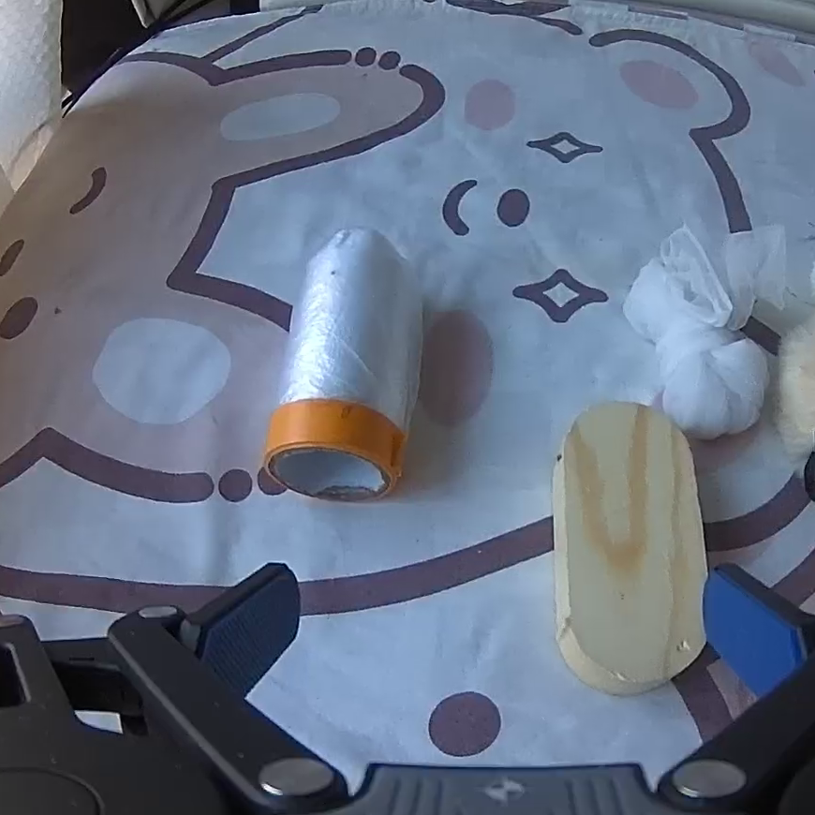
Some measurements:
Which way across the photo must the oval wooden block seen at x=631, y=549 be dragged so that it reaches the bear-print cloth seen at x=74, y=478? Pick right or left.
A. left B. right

A.

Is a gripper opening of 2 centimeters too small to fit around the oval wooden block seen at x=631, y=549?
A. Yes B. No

A.

